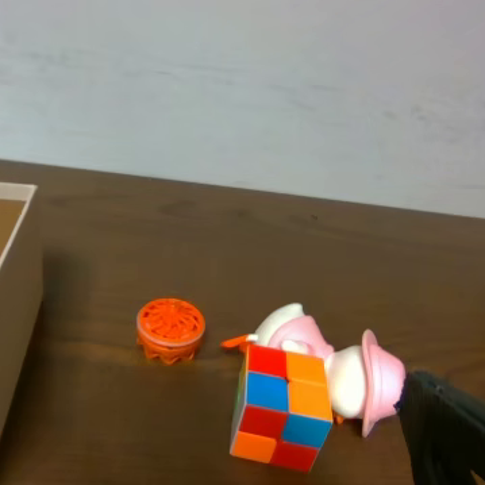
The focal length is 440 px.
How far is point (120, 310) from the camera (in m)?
0.370
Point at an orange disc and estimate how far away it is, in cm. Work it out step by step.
Location: (172, 330)
Opposite edges: (137, 330), (204, 330)
Apparent size = 204 - 137 = 67 px
True size ≈ 5.0 cm
Depth = focal length × true size / apparent size = 440 × 5.0 / 67 = 32.8 cm
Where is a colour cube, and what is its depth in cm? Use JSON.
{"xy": [287, 403], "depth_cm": 24.6}
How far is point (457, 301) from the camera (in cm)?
44.8
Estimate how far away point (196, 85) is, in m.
0.541
